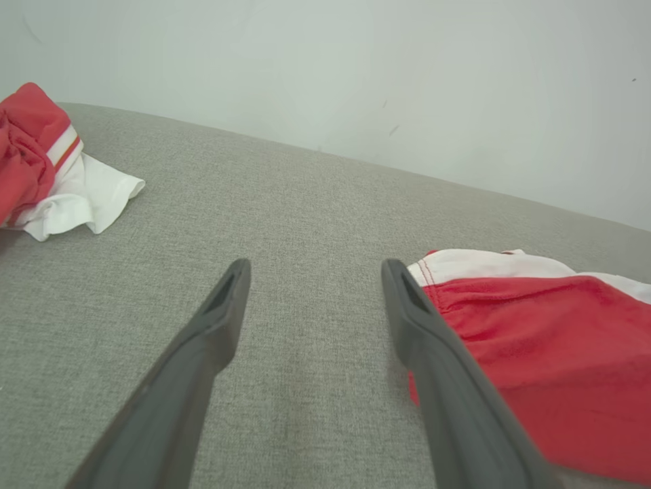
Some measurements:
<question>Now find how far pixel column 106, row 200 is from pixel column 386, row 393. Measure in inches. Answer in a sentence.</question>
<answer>The segment joining pixel column 386, row 393 and pixel column 106, row 200 has a length of 8.4 inches.</answer>
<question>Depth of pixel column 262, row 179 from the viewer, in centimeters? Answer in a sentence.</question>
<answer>Pixel column 262, row 179 has a depth from the camera of 30.0 centimeters.</answer>
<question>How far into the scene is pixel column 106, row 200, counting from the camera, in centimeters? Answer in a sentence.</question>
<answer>The camera sees pixel column 106, row 200 at a depth of 21.9 centimeters.</answer>
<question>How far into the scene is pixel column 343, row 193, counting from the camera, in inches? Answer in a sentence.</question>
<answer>Measured from the camera, pixel column 343, row 193 is 12.5 inches away.</answer>
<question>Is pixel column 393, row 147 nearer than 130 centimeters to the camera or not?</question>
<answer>yes</answer>
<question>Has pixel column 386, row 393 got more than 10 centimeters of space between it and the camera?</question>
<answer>yes</answer>
